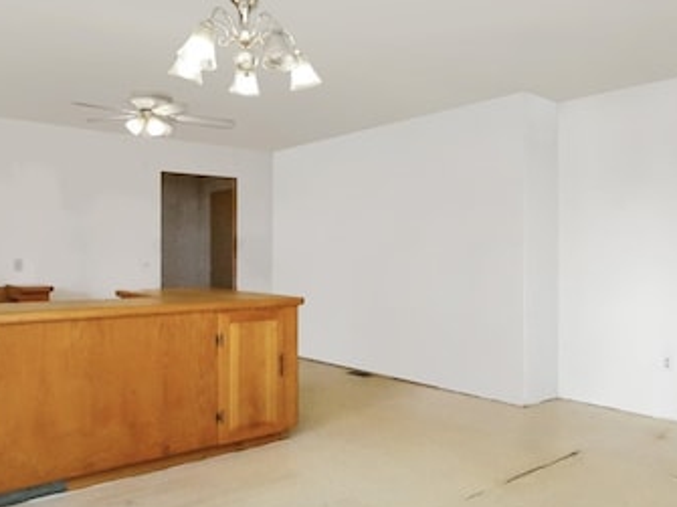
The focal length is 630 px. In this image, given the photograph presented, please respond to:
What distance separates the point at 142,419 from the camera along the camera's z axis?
11.3 ft

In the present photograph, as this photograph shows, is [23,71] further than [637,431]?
Yes

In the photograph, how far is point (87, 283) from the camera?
6.78 meters

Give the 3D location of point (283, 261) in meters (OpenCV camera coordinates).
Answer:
(-0.59, 0.11, 7.62)

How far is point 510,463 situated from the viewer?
329 cm

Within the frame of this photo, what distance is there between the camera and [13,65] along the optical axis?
4.69 meters

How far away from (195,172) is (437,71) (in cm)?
382

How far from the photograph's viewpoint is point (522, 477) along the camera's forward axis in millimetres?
3069

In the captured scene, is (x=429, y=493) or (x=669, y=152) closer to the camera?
(x=429, y=493)

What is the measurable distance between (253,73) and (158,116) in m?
2.13

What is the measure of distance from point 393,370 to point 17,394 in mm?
3339

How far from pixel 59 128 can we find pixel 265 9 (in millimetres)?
4068

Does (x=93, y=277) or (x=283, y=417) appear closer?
(x=283, y=417)

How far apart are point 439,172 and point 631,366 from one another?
7.45 feet

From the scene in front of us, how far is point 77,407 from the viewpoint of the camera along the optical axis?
3290 mm

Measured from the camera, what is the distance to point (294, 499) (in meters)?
2.98

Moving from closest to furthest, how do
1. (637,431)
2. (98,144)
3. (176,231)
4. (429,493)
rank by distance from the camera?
(429,493), (637,431), (98,144), (176,231)

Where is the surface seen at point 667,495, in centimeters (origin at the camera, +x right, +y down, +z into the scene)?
(157, 116, 270)

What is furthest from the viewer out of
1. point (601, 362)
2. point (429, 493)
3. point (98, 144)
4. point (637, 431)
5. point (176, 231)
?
point (176, 231)

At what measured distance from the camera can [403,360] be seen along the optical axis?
18.8ft

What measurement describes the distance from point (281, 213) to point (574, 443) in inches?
190

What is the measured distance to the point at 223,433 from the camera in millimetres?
3726

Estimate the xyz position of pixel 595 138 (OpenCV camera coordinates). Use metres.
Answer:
(1.97, -0.89, 4.58)
